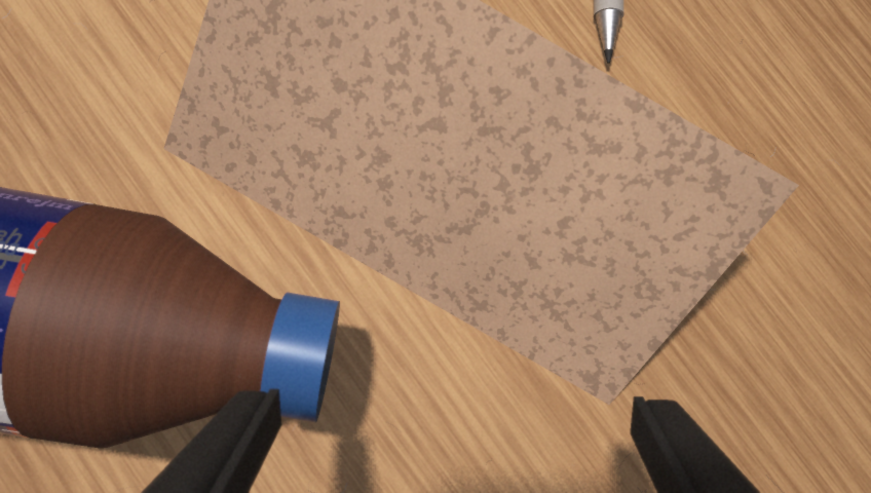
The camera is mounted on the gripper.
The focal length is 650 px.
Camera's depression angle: 78 deg
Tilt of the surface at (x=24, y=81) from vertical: 90 deg
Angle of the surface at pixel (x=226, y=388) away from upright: 43 deg
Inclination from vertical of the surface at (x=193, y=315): 60 deg
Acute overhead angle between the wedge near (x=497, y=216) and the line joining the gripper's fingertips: 28 deg
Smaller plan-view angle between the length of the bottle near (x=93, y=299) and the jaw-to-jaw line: 8 deg
